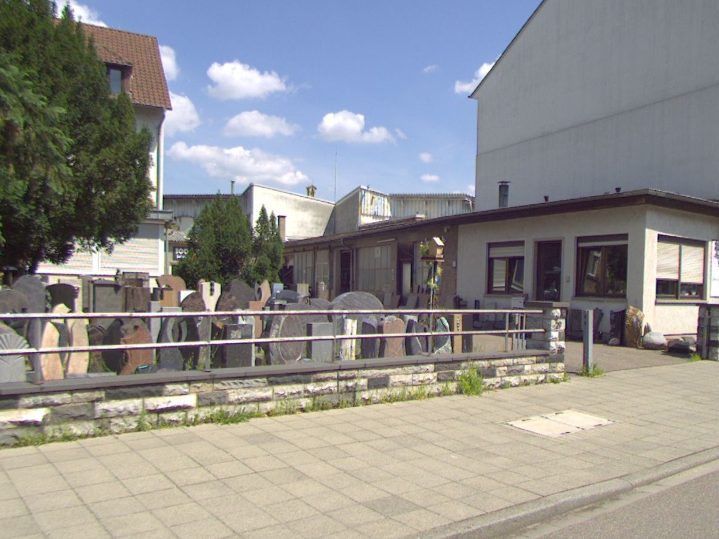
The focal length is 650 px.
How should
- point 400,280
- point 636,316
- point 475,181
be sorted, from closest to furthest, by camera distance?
point 636,316, point 400,280, point 475,181

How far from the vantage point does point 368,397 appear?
7274 mm

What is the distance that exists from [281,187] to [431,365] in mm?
37086

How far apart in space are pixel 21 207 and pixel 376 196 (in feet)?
95.5

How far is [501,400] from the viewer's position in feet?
25.3

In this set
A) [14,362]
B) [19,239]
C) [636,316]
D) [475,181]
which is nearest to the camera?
[14,362]

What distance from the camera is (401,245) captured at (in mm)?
24609

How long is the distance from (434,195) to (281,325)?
34464 millimetres

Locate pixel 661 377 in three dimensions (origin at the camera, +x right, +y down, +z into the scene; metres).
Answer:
(4.87, 1.68, 10.15)

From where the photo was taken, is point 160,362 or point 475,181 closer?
point 160,362

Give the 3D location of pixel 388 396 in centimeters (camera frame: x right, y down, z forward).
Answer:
(34, 143, 748)

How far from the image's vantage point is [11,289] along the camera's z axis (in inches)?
478

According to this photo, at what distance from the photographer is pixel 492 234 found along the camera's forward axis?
1944 cm

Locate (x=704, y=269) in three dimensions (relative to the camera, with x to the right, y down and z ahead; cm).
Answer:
(906, 0, 1659)

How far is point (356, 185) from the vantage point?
4217 cm

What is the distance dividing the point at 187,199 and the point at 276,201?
292 inches

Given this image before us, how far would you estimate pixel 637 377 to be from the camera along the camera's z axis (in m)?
9.99

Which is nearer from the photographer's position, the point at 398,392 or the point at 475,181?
the point at 398,392

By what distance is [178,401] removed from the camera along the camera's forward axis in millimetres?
5958

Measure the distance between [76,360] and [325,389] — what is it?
105 inches

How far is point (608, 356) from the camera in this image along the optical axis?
12347mm

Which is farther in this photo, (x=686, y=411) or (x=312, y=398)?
(x=686, y=411)

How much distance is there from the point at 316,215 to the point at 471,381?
1473 inches
